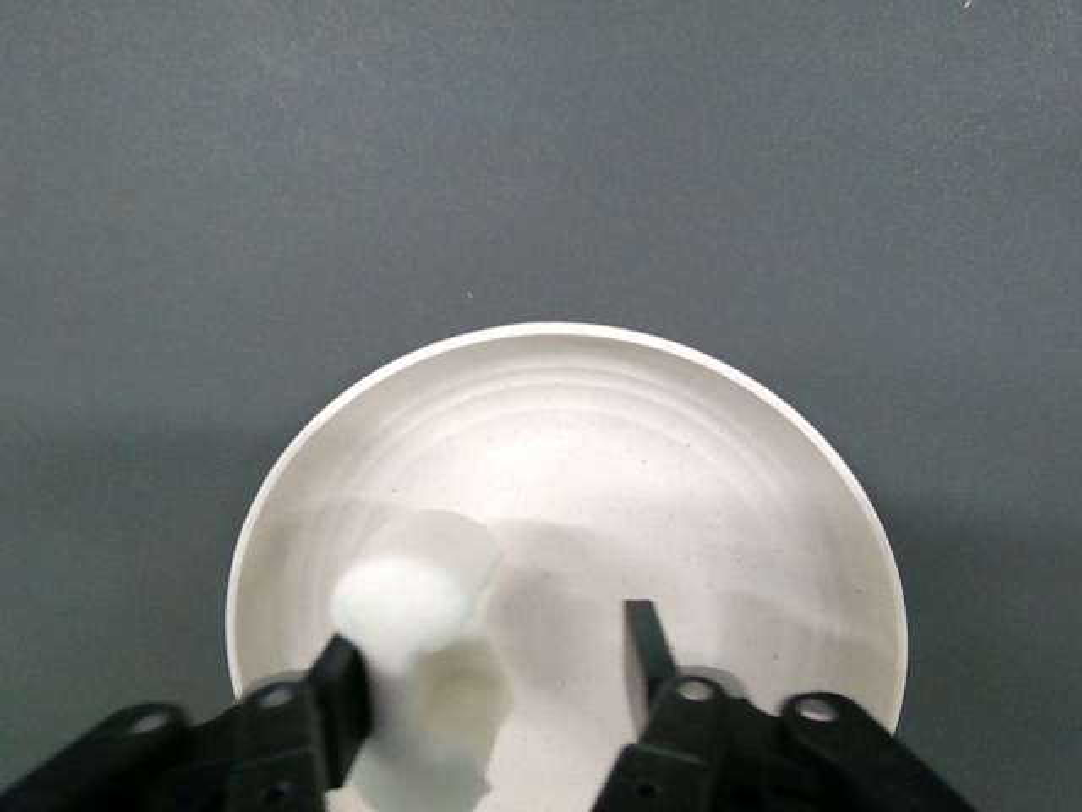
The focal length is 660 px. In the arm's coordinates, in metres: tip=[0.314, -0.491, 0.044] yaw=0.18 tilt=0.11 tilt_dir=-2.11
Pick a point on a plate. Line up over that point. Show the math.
Plate: pixel (629, 466)
Spot straight below the gripper: (523, 585)
Gap right in the picture ≈ 0.032 m
Gap up in the picture ≈ 0.039 m
Picture right, in the arm's axes = (cos(yaw), sin(yaw)) = (cos(0.18), sin(0.18)) = (0.984, 0.179)
Picture up, in the arm's axes = (-sin(yaw), cos(yaw)) = (-0.179, 0.984)
Move = gap right × picture right + gap up × picture up = 0.032 × (0.984, 0.179) + 0.039 × (-0.179, 0.984) = (0.025, 0.044) m
New position = tip + move = (0.314, -0.491) + (0.025, 0.044) = (0.339, -0.447) m
Distance to move = √(0.025² + 0.044²) = 0.051 m
Already lined up (within 0.02 m)? 0.051 ≥ 0.02, so no
